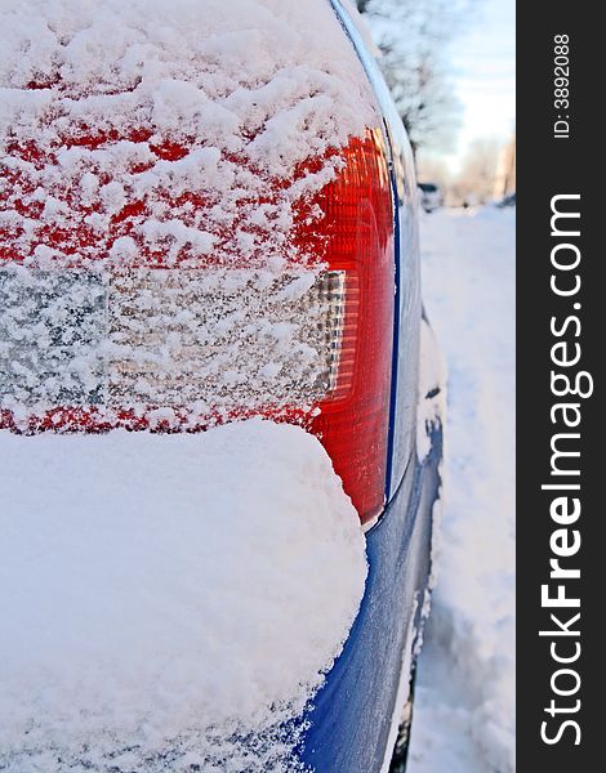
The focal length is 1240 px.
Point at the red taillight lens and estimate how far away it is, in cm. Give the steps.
Location: (362, 321)
Edges: (362, 518), (374, 132)
Size in pixels = √((374 − 362)² + (518 − 132)²) = 386 px
Real size ≈ 26.0 cm
Depth = focal length × real size / size in pixels = 1240 × 26.0 / 386 = 83.5 cm
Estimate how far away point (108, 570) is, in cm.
75.8
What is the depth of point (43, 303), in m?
0.793
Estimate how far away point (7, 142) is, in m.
0.790
